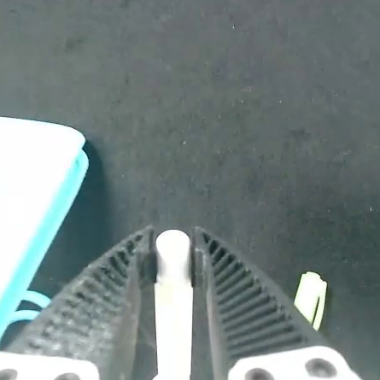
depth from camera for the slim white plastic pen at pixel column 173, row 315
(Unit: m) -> About 0.134 meters from the camera.
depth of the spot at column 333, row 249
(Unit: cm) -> Close to 22.9 centimeters.
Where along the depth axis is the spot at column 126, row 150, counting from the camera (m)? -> The camera is 0.262 meters from the spot at column 126, row 150.
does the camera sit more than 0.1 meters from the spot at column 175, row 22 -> Yes.
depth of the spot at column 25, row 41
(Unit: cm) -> Close to 29.8 centimeters.
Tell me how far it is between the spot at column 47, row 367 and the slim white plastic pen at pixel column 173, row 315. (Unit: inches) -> My estimate is 2.5 inches.
